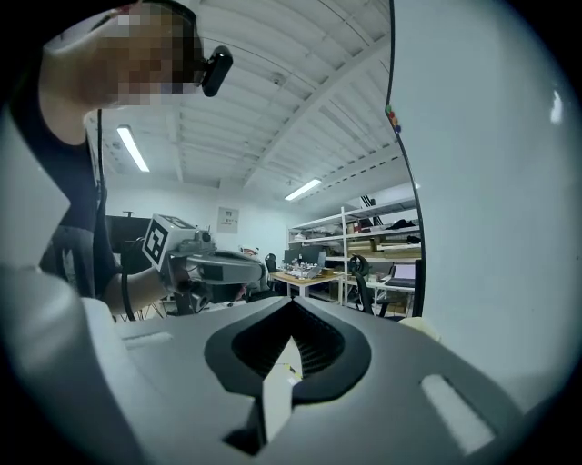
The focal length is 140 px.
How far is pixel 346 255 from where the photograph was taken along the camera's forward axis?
2.316 metres

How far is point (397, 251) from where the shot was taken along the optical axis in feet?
5.330

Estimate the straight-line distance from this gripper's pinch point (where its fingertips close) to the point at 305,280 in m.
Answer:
1.922

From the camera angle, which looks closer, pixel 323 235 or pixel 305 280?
pixel 305 280

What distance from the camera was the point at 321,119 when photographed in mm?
1530

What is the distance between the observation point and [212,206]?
2.824m

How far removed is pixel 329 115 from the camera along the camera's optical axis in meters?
1.458

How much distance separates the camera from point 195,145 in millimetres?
1815

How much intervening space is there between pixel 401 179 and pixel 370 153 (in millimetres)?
790

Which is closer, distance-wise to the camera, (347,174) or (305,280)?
(305,280)

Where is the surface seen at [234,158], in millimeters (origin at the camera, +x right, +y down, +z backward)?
(-1127, -1344, -2313)

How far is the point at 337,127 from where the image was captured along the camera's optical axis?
1.650m

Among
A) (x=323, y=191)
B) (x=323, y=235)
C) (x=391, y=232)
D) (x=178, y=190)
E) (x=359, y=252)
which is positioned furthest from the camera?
(x=323, y=235)

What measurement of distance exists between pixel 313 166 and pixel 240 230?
2128 millimetres

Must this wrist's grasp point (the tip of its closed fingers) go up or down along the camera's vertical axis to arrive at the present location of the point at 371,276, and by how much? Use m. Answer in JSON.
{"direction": "down", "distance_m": 0.728}

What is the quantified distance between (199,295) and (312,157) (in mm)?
2669

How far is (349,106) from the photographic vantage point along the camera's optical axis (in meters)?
1.285

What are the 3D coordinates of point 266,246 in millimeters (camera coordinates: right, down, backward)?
(-682, 429, -3418)

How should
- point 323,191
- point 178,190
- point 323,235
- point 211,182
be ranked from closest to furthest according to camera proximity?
point 178,190 → point 211,182 → point 323,191 → point 323,235

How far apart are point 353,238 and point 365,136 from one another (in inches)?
68.77

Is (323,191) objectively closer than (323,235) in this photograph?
Yes

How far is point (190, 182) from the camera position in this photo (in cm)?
264.2

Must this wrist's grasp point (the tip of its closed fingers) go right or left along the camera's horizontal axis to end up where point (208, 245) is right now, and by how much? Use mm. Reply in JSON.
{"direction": "left", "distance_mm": 145}

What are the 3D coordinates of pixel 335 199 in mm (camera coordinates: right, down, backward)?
(1051, -774, -3397)

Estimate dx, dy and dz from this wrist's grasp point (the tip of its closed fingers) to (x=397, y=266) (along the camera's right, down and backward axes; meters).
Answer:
(1.366, 0.432, -1.418)

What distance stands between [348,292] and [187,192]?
12.949 feet

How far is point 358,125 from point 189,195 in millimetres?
3470
